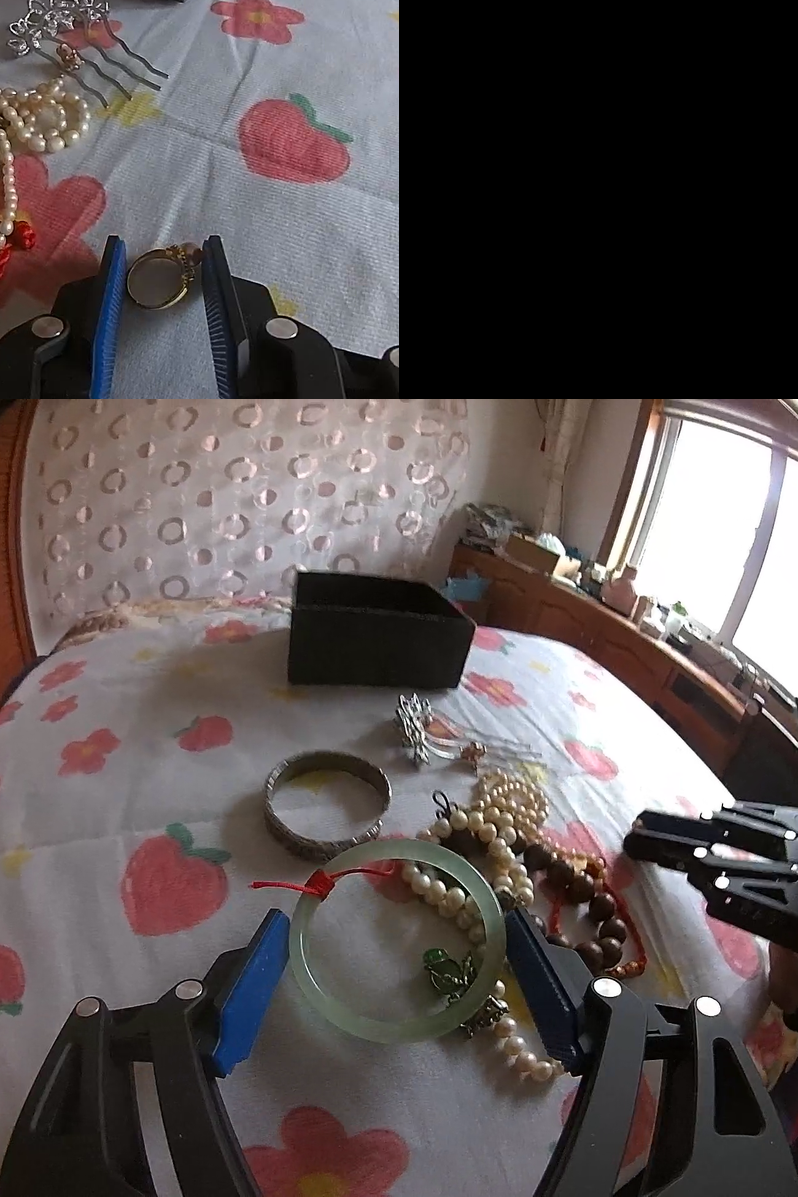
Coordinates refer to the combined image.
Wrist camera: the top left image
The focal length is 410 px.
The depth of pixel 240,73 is 7.4 inches.
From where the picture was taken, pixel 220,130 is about 6.5 inches away.
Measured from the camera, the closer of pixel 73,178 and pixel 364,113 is pixel 73,178.
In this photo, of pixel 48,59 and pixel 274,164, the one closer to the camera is pixel 274,164.
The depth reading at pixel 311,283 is 5.1 inches.
